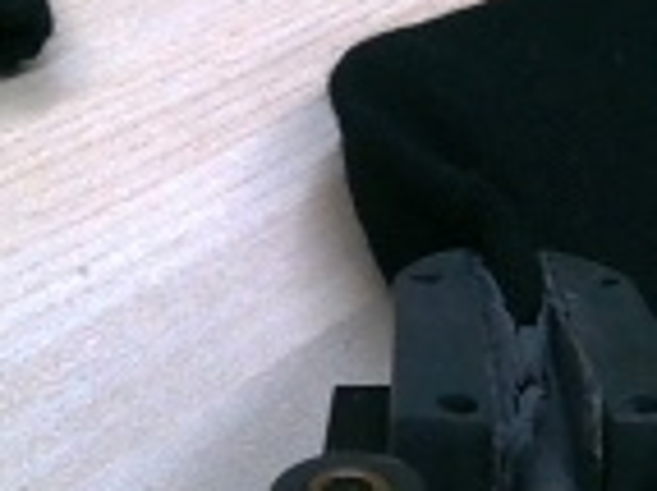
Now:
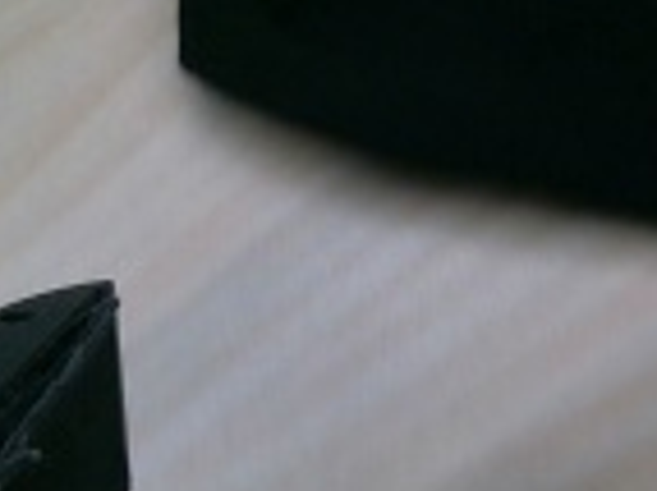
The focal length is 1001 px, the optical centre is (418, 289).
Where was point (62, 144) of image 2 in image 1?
out of view
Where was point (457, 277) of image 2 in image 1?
out of view
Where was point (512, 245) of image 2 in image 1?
out of view
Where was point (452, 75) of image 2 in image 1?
out of view
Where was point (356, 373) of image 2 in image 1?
out of view
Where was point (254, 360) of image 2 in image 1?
out of view
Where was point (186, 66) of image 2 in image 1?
out of view
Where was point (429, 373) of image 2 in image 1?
out of view
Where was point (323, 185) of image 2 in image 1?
out of view
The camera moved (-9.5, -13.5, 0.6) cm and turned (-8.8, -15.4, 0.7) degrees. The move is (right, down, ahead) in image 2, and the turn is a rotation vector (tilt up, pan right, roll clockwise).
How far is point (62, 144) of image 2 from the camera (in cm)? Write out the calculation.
In image 1: out of view, so can't triangulate
Depth: about 17.6 cm
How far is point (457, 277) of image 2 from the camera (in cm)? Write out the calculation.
In image 1: out of view, so can't triangulate
Depth: about 16.4 cm
